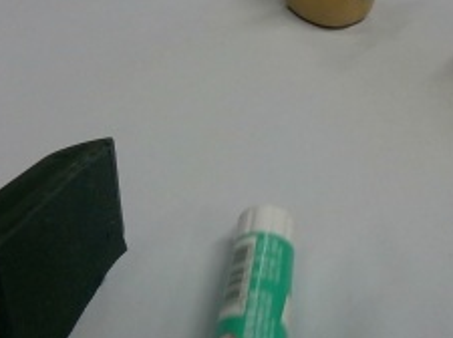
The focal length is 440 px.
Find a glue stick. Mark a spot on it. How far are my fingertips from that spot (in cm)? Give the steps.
Where the fingertips would meet: pixel (324, 170), depth ≈ 11.4 cm
Glue stick: pixel (250, 336), depth ≈ 13.7 cm
Forward = object depth - fingertip depth = 13.7 - 11.4 = 2.3 cm
Right of the fingertips ≈ -2.1 cm
Down from the fingertips ≈ 5.4 cm
Total distance = √(forward² + right² + down²) = √(2.3² + (-2.1)² + 5.4²) = 6.2 cm
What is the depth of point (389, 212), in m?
0.22
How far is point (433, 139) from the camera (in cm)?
28.0
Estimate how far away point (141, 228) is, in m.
0.19
